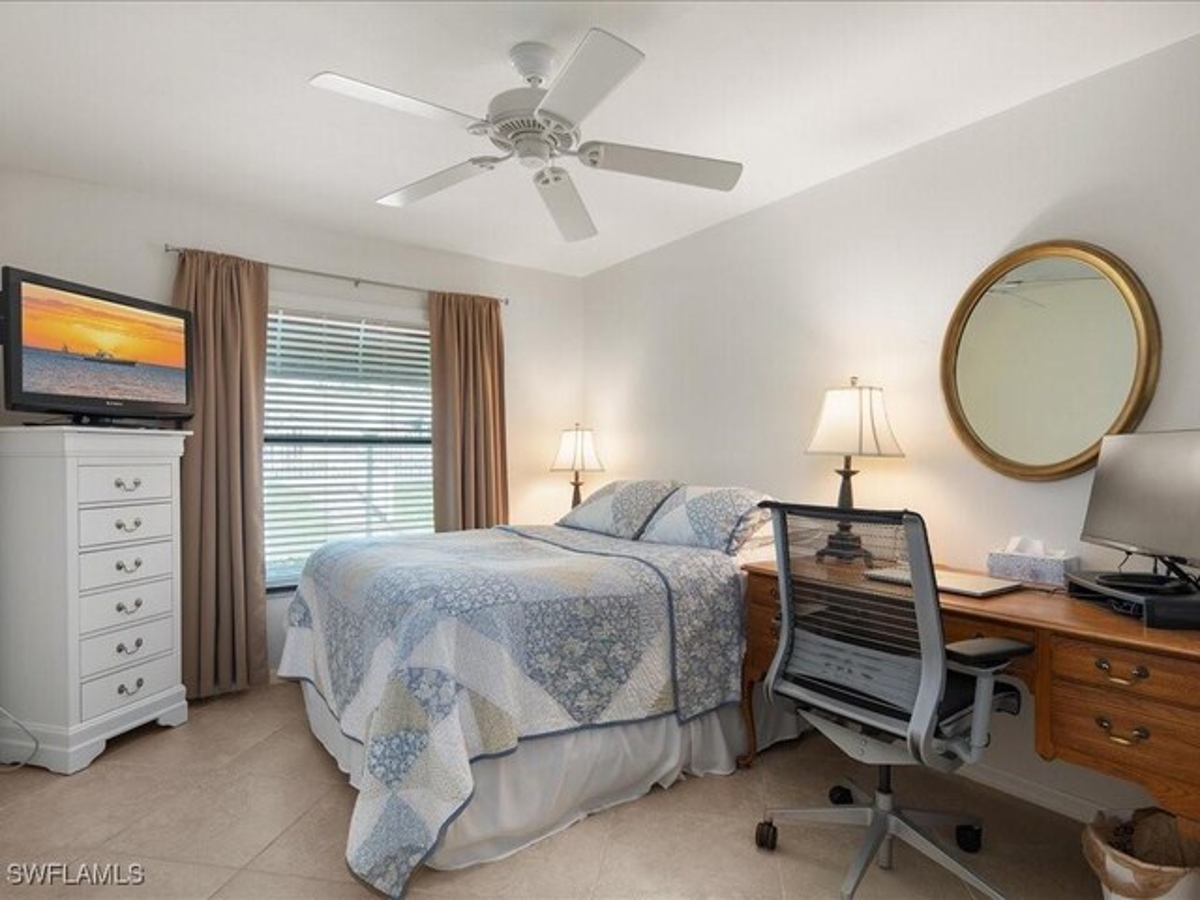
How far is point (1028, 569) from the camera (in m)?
2.158
